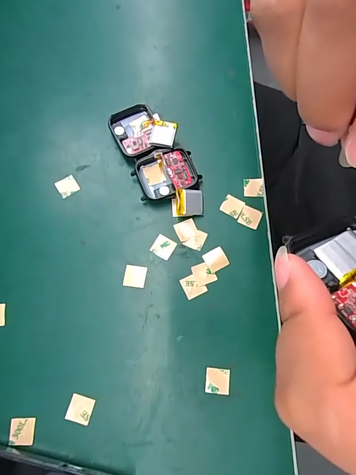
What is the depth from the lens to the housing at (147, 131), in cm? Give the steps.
Opposite edges: (108, 126), (177, 126)
Physical size parallel to the image plane ≈ 5.6 cm
Size in pixels = 177 - 108 = 69 px
Focal length ≈ 330 px
Distance from the camera = focal length × physical size / size in pixels = 330 × 5.6 / 69 = 26.8 cm
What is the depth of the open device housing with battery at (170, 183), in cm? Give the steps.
Opposite edges: (131, 175), (201, 175)
Physical size parallel to the image plane ≈ 5.4 cm
Size in pixels = 201 - 131 = 70 px
Distance from the camera = focal length × physical size / size in pixels = 330 × 5.4 / 70 = 25.5 cm
